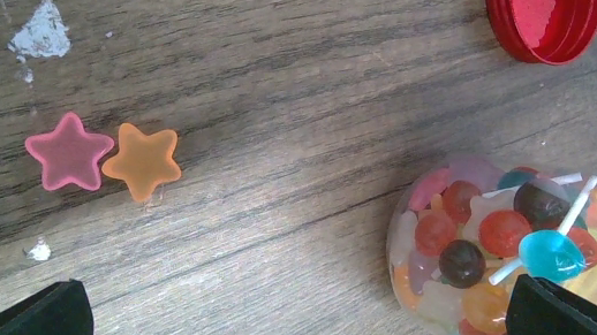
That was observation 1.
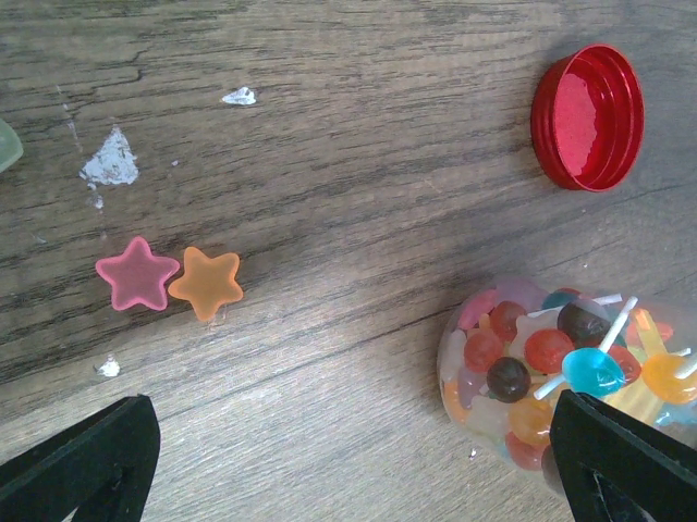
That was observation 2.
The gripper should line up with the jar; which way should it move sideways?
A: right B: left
A
